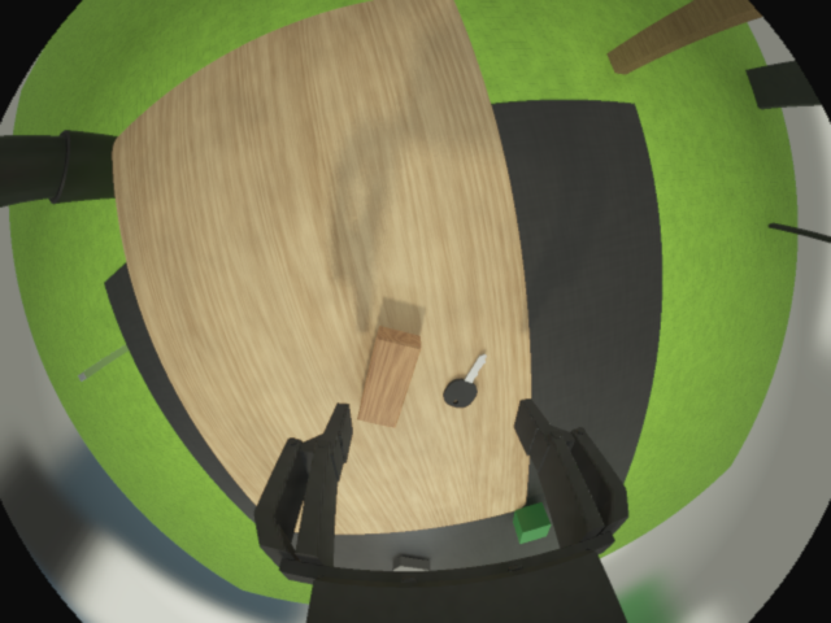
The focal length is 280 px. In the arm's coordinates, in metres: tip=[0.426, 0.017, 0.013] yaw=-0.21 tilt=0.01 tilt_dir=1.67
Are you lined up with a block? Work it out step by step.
Block: at (388, 377)
Spot straight below the gripper: (430, 377)
Gap right in the image ≈ -0.028 m
Gap up in the image ≈ 0.013 m
Image right, in the arm's axes = (cos(yaw), sin(yaw)) = (cos(-0.21), sin(-0.21)) = (0.978, -0.208)
Image up, in the arm's axes = (-sin(yaw), cos(yaw)) = (0.208, 0.978)
Move = gap right × image right + gap up × image up = -0.028 × (0.978, -0.208) + 0.013 × (0.208, 0.978) = (-0.025, 0.019) m
New position = tip + move = (0.426, 0.017) + (-0.025, 0.019) = (0.401, 0.036) m
Length of the move = √((-0.025)² + 0.019²) = 0.031 m
Lined up (within 0.02 m)? 0.031 ≥ 0.02, so no
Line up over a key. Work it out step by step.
Key: at (464, 387)
Spot straight below the gripper: (430, 377)
Gap right in the image ≈ 0.024 m
Gap up in the image ≈ -0.006 m
Image right, in the arm's axes = (cos(yaw), sin(yaw)) = (cos(-0.21), sin(-0.21)) = (0.978, -0.208)
Image up, in the arm's axes = (-sin(yaw), cos(yaw)) = (0.208, 0.978)
Move = gap right × image right + gap up × image up = 0.024 × (0.978, -0.208) + (-0.006) × (0.208, 0.978) = (0.022, -0.011) m
New position = tip + move = (0.426, 0.017) + (0.022, -0.011) = (0.448, 0.006) m
Length of the move = √(0.022² + (-0.011)²) = 0.025 m
Lined up before the move (within 0.02 m)? 0.025 ≥ 0.02, so no
